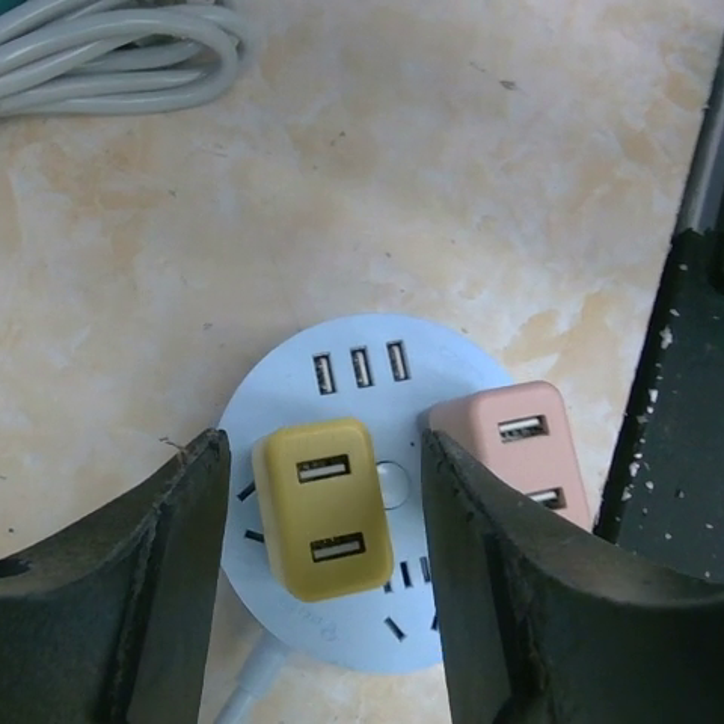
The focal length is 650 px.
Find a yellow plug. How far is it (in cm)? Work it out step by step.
Location: (323, 509)
Edge pixels: (305, 424), (338, 596)
Span in pixels = √((338 - 305)² + (596 - 424)²) = 175 px
Physical span ≈ 3.9 cm
Distance = focal length × physical span / span in pixels = 650 × 3.9 / 175 = 14.5 cm
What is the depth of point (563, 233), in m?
0.257
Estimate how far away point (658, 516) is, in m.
0.239
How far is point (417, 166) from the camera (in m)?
0.252
